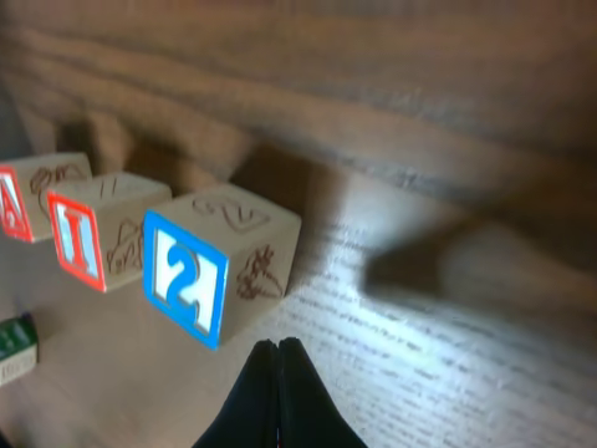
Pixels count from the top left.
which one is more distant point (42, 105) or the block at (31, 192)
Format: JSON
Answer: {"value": "point (42, 105)"}
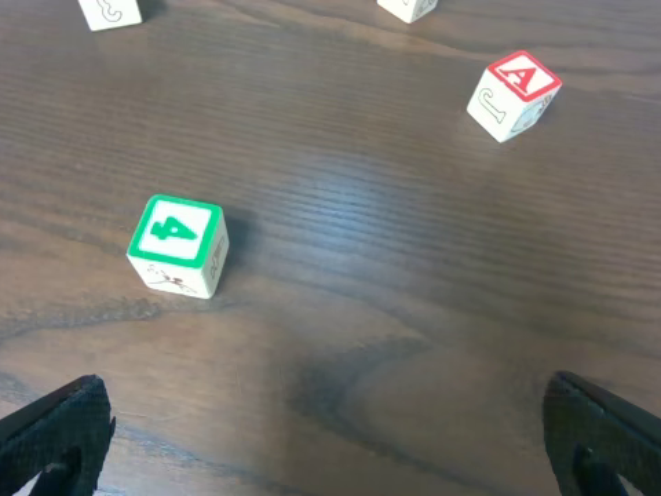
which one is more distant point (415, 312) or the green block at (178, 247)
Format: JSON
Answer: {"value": "point (415, 312)"}
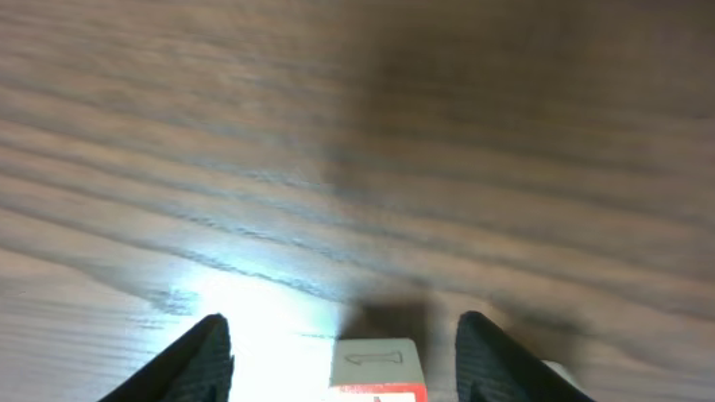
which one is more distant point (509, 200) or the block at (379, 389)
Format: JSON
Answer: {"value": "point (509, 200)"}
